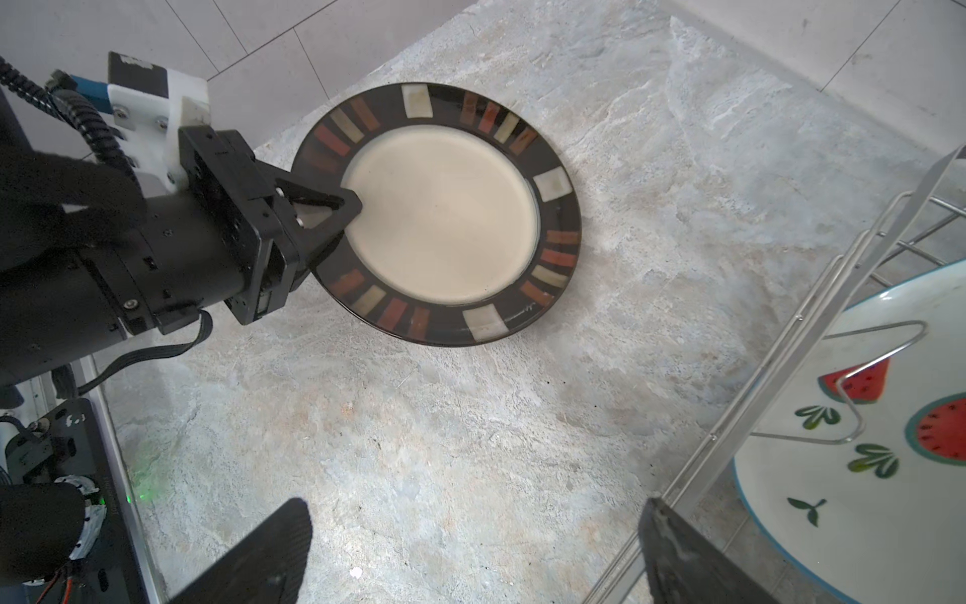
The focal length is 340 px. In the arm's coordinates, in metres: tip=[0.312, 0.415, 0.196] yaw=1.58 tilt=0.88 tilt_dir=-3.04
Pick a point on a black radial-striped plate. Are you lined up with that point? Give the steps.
Black radial-striped plate: pixel (397, 105)
Spot straight below the gripper: (487, 495)
Offset right in the image ≈ -0.064 m
Offset up in the image ≈ 0.288 m
Image right, in the arm's axes = (cos(yaw), sin(yaw)) = (cos(1.58), sin(1.58)) = (-0.009, 1.000)
Image up, in the arm's axes = (-sin(yaw), cos(yaw)) = (-1.000, -0.009)
Move = offset right × image right + offset up × image up = -0.064 × (-0.009, 1.000) + 0.288 × (-1.000, -0.009) = (-0.287, -0.067) m
Target = tip + move = (0.312, 0.415) + (-0.287, -0.067) = (0.025, 0.348) m
Length of the move = √((-0.287)² + (-0.067)²) = 0.295 m
Lined up (within 0.02 m)? 0.295 ≥ 0.02, so no
